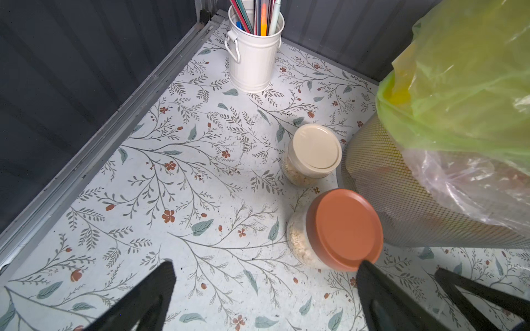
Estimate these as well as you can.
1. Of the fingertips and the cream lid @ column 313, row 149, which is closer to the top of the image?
The cream lid @ column 313, row 149 is nearer the top of the image than the fingertips.
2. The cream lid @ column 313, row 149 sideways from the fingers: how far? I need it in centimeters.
Estimate: 7.3 centimeters to the right.
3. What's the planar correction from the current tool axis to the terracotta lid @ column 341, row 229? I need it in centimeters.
Shift 8.2 centimeters to the right and 5.8 centimeters down.
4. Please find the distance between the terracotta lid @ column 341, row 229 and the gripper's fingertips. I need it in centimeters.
Distance is 13.1 centimeters.
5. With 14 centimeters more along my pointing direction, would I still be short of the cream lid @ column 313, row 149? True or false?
true
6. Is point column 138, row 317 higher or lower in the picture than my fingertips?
In the picture, point column 138, row 317 appears lower than the fingertips.
